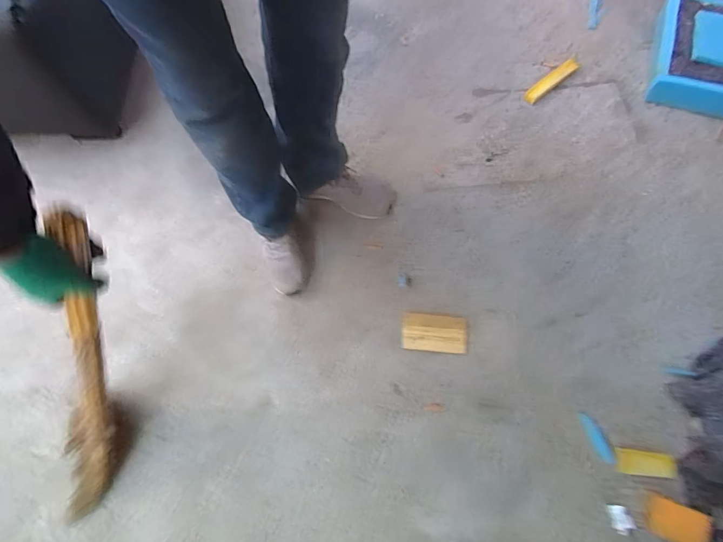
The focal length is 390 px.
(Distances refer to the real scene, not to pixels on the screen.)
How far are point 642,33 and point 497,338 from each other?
1087mm

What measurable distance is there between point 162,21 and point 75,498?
88.4cm

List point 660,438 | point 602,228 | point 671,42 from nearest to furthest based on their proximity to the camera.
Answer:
point 660,438
point 602,228
point 671,42

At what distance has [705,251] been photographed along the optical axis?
36.21 inches

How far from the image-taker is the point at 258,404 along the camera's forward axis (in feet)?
2.76

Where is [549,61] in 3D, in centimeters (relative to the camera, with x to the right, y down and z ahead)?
(56.4, -63.0, 116.3)

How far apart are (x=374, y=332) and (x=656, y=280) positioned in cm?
65.8

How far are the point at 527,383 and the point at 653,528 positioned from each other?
12.21 inches

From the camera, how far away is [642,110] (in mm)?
1059

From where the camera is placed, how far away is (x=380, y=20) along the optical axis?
126.7 cm

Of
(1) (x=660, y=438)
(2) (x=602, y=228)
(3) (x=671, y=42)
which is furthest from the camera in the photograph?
(3) (x=671, y=42)

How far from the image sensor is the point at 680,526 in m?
0.69

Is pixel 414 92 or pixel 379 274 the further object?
pixel 414 92

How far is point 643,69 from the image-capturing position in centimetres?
110.9

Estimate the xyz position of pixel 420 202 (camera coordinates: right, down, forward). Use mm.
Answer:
(152, -178, 1002)

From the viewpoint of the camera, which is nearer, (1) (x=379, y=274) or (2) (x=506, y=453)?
(2) (x=506, y=453)

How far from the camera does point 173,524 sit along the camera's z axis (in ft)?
2.51

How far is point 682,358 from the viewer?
790 mm

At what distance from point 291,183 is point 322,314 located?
316 millimetres

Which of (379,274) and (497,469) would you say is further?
(379,274)

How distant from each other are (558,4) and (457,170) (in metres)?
0.74

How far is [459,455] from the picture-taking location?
0.78m

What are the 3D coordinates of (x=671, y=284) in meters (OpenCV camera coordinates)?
(0.711, 0.030, 0.888)
